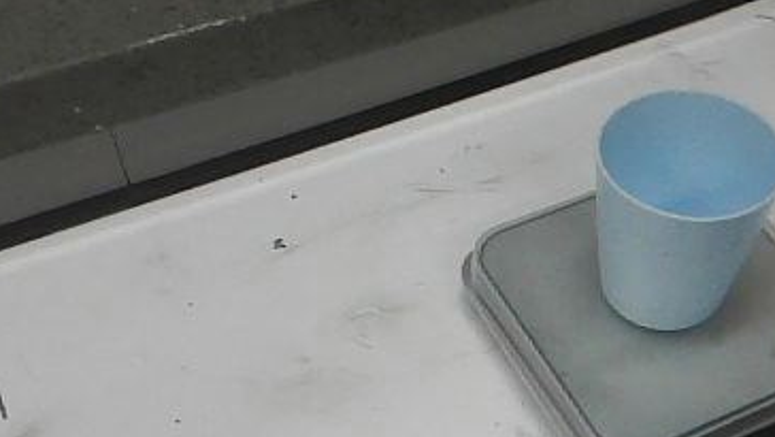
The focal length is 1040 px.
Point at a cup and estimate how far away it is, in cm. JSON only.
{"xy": [688, 160], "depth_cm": 44.3}
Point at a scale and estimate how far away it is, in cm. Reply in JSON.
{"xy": [746, 431], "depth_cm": 45.2}
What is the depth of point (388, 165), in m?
0.583
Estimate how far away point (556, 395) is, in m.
0.451
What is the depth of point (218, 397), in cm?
48.6
